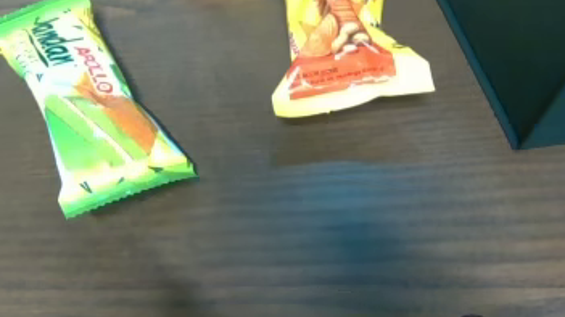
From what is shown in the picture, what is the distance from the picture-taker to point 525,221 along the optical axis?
220 mm

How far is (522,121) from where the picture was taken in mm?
232

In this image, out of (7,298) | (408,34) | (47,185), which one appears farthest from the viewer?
(408,34)

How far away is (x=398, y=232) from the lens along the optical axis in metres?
0.216

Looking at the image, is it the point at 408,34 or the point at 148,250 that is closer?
the point at 148,250

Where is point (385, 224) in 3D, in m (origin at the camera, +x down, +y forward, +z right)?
(0.026, 0.217, 0.040)

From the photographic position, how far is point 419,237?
0.704ft

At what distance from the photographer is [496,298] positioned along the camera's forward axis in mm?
202

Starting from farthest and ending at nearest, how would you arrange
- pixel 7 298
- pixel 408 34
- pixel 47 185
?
pixel 408 34
pixel 47 185
pixel 7 298

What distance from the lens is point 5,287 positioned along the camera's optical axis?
199 mm

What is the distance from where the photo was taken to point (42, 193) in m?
0.222

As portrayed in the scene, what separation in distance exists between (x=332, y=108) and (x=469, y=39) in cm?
8.7

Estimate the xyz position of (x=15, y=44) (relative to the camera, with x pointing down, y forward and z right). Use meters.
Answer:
(-0.055, 0.232, -0.127)

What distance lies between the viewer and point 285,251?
210 millimetres

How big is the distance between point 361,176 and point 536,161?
0.237 feet

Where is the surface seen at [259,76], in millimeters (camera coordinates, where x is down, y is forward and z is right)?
(-41, 260, -12)

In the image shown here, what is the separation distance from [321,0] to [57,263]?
0.163 metres

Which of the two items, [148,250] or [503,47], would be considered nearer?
[148,250]

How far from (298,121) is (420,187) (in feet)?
0.198

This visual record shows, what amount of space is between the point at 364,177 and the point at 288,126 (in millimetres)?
42

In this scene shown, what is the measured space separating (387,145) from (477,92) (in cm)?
5.2

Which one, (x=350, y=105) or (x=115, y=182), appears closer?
(x=115, y=182)

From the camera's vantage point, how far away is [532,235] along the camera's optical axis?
21.6cm
